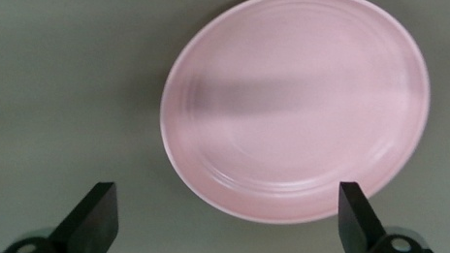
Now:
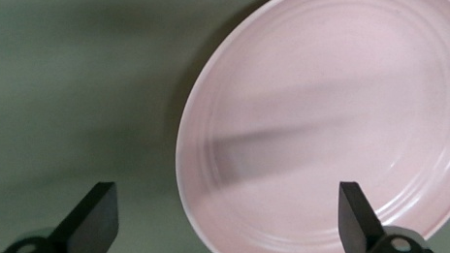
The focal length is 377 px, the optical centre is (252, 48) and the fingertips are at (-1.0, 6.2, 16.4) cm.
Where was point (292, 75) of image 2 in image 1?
[270, 49]
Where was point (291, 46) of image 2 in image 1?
[273, 29]
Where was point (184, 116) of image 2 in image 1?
[179, 60]
